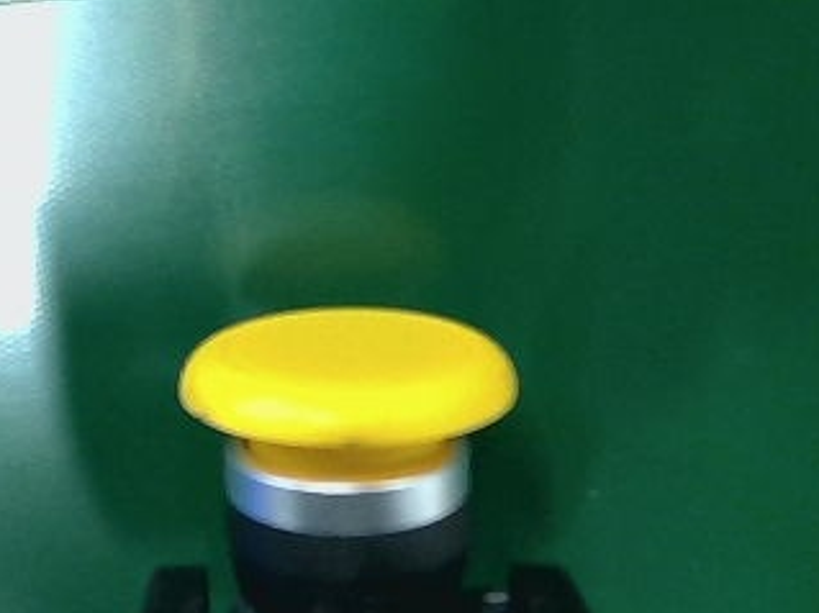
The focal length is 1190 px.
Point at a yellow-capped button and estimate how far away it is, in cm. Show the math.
Position in the image: (332, 393)
Opposite edges: (181, 393), (514, 393)
Size in pixels = 514 - 181 = 333 px
Actual size ≈ 4.2 cm
Distance = focal length × actual size / size in pixels = 1190 × 4.2 / 333 = 15.0 cm
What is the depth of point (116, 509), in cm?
16.8
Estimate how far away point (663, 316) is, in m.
0.163
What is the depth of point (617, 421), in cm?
16.6
